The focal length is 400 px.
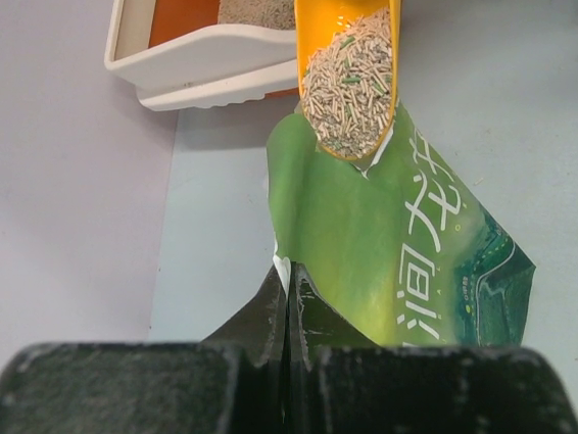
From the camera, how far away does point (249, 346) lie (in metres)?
0.075

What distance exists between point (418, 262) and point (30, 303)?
0.501m

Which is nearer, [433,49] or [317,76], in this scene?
[317,76]

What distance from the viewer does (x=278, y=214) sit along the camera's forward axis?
0.459 ft

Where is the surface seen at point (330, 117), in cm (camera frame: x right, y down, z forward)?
(1.9, -4.6, 18.5)

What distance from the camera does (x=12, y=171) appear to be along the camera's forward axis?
48.0 cm

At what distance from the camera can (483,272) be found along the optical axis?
0.873 feet

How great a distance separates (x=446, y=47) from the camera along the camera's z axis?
1.302 ft

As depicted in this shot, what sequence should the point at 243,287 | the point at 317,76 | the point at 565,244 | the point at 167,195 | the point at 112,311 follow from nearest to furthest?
the point at 317,76
the point at 565,244
the point at 243,287
the point at 112,311
the point at 167,195

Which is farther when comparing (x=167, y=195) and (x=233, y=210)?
(x=167, y=195)

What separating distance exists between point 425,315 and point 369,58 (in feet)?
0.447

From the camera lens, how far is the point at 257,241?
52.8 cm

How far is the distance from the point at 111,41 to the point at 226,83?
0.178 m

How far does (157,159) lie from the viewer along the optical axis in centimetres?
63.5

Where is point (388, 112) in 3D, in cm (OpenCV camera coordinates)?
(4.6, -4.9, 18.5)

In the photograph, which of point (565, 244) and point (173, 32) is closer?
point (565, 244)

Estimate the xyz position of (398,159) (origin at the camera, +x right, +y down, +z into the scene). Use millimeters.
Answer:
(56, -29, 201)

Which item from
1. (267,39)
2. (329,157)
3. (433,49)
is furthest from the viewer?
(433,49)

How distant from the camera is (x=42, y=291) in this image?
514 millimetres

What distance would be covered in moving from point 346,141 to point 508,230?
0.784 feet

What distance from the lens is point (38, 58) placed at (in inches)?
19.46

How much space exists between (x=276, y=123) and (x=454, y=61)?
23.2 cm

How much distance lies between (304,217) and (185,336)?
0.502 metres
